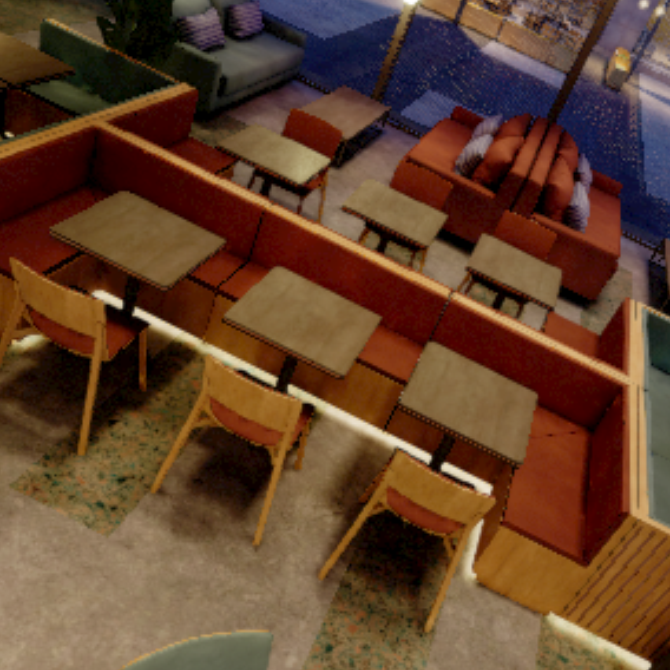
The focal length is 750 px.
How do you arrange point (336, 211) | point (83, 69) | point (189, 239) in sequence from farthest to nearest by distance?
point (336, 211), point (83, 69), point (189, 239)

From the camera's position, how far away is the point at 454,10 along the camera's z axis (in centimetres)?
1865

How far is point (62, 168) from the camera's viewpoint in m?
4.50

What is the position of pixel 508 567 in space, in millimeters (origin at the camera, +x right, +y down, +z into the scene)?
(874, 1162, 3684)

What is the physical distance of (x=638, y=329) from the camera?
4.94 meters

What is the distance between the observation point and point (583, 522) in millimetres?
3732

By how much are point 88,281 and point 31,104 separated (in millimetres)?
1957

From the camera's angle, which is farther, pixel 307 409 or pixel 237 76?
pixel 237 76

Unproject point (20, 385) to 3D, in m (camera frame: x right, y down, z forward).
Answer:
(-1.57, 0.26, 3.90)

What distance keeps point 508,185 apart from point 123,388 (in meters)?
3.98

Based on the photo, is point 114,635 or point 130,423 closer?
point 114,635

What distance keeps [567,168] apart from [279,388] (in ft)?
15.0

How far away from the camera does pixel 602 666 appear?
3600 millimetres

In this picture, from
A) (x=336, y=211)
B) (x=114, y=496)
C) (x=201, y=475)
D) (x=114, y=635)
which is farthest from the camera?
(x=336, y=211)

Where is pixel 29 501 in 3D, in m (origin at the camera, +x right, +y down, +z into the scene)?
(-1.32, 0.73, 3.37)

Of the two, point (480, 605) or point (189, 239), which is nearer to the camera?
point (480, 605)

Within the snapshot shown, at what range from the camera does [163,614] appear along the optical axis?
3122 mm

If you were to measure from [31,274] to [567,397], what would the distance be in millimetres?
2950

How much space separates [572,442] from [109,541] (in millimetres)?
2547

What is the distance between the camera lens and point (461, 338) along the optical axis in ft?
14.6

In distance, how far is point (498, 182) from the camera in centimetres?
686

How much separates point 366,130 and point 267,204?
3832mm

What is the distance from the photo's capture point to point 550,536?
3.57 meters
